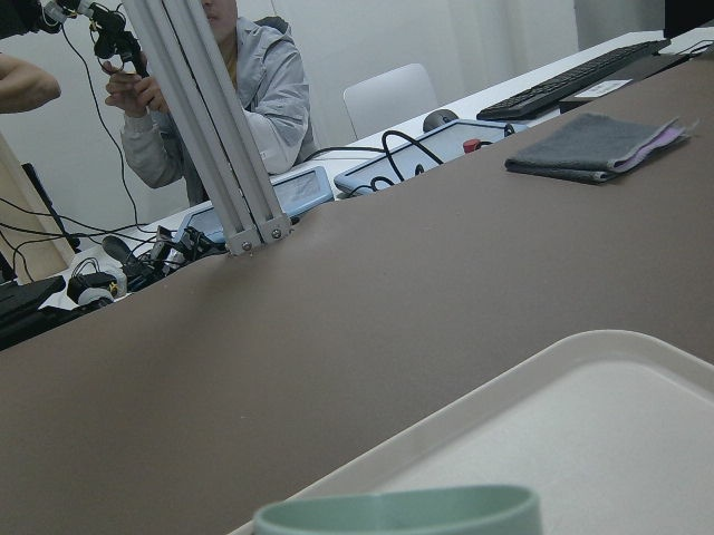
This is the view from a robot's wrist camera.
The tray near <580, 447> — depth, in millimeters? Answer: Around 226 mm.
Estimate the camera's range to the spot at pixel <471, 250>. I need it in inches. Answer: About 16.2 in.
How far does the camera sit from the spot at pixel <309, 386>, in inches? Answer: Approximately 12.7 in.
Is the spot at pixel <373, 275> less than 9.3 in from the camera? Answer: no
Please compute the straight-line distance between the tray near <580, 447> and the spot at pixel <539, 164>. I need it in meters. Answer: Estimated: 0.336 m.
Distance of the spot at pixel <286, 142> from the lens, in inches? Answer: Roughly 48.2 in.
